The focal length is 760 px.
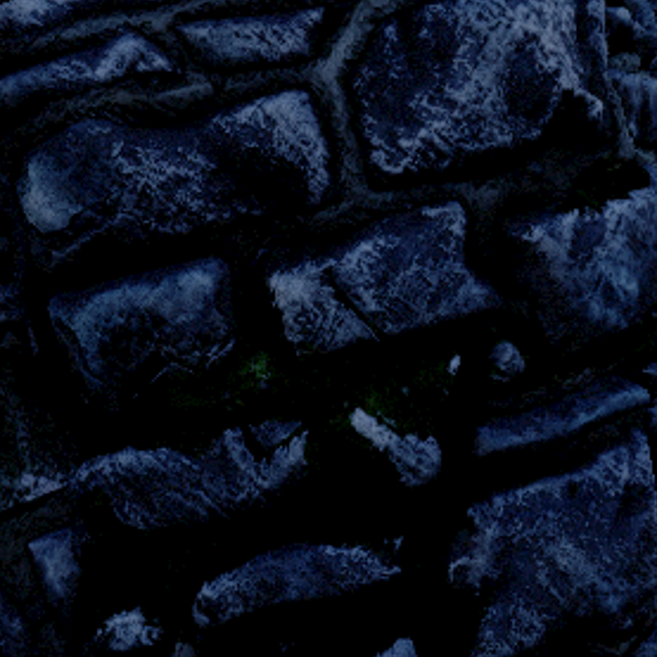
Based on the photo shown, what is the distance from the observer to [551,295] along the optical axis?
2034mm

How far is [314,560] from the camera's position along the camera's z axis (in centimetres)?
180

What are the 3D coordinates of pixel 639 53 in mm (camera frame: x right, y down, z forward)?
(1116, -1037, 3175)

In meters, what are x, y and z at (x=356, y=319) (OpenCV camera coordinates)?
(0.05, -0.02, 1.81)

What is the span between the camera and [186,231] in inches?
64.7

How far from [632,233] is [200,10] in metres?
1.27

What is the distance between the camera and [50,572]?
157 centimetres

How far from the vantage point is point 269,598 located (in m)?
1.75

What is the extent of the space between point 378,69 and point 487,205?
439 millimetres

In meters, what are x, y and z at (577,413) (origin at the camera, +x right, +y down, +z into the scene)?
(0.58, 0.21, 2.04)

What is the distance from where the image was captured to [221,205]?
1.67m

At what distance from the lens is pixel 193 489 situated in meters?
1.72

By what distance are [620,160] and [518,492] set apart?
3.60 ft

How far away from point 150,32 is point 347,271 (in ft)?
2.26

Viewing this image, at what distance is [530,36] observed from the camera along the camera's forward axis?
201 cm

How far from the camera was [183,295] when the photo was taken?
167 cm

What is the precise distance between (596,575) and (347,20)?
1.48 metres
